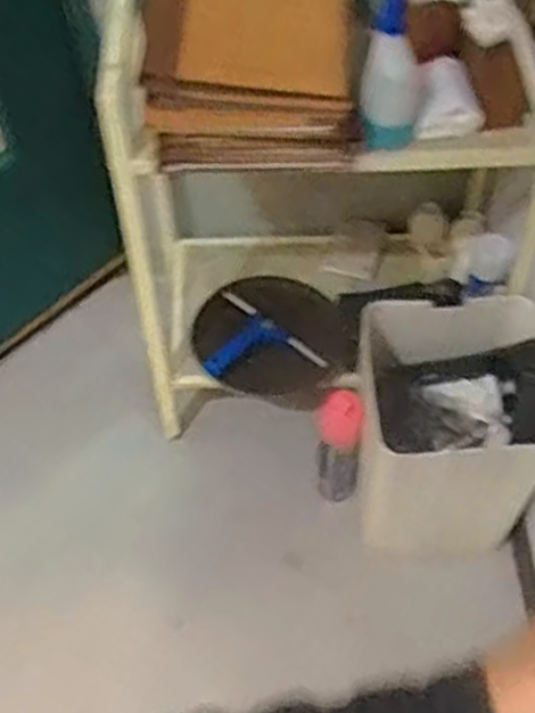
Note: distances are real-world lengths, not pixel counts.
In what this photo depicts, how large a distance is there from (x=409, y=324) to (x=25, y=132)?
0.687 metres

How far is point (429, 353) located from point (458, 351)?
0.043m

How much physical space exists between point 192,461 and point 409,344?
0.513 meters

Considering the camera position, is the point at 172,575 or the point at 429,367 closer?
the point at 429,367

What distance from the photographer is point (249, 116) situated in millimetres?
1071

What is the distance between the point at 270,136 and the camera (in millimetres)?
1085

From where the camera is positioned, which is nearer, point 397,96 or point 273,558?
point 397,96

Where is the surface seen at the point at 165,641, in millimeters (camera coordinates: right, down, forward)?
(-185, 519, 1548)

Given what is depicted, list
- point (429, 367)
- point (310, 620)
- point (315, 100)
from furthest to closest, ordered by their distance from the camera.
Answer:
point (310, 620)
point (429, 367)
point (315, 100)

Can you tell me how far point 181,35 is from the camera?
3.495 feet

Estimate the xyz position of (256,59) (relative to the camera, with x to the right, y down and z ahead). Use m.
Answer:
(-0.014, -0.396, 1.139)

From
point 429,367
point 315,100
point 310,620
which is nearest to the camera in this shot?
point 315,100

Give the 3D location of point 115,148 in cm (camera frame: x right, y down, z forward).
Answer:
(-18.8, -25.7, 106.7)

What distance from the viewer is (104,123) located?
3.465ft

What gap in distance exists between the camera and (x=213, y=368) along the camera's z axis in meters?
1.521

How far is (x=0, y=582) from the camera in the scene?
1.619 metres

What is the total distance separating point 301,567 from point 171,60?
876 millimetres

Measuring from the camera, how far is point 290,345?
4.983ft

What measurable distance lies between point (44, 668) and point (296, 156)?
1.060 m

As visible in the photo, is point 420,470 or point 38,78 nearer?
point 420,470

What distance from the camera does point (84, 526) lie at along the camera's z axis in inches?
64.11

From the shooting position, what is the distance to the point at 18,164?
1.415 meters

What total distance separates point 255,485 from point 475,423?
44.8 centimetres
